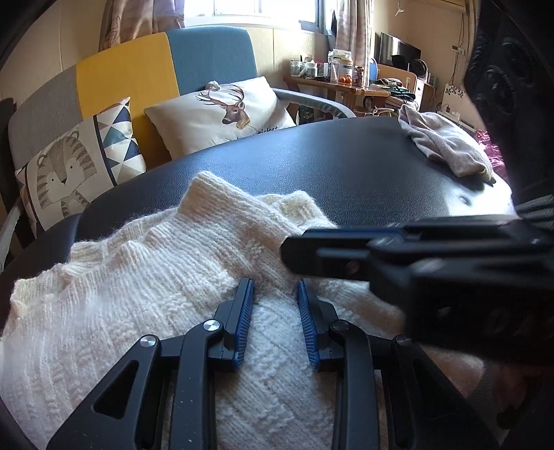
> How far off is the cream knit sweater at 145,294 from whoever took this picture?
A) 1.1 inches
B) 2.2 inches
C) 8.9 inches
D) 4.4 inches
D)
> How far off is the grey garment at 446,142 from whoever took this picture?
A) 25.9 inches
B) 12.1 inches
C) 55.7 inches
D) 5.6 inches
B)
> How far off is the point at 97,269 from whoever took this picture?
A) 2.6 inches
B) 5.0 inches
B)
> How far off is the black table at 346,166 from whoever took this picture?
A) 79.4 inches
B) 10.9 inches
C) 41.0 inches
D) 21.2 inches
B)
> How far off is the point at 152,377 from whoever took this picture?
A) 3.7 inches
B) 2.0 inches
B)
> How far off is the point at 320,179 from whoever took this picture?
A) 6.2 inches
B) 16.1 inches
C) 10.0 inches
C)
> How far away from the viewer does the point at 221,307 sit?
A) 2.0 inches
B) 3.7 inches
B)
